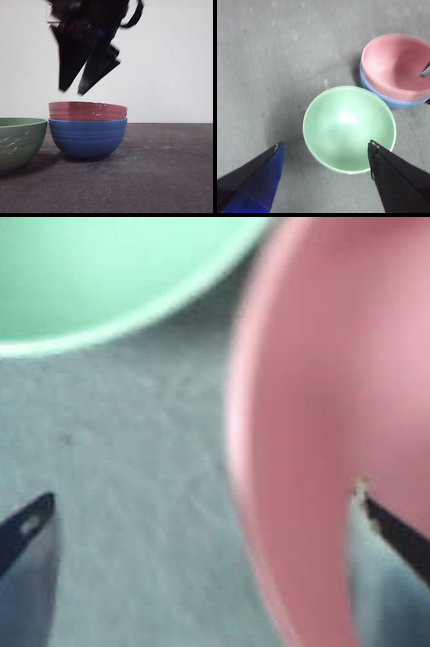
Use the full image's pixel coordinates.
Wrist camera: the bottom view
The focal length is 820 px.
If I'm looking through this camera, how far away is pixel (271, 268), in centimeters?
Depth: 17.4 centimeters.
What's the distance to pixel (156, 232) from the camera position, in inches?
About 9.2 inches.
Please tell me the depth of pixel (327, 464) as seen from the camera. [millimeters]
About 215 millimeters.
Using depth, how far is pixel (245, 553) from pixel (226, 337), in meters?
0.065 meters
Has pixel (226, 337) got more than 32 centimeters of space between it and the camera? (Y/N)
N
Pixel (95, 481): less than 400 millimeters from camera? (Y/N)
Y
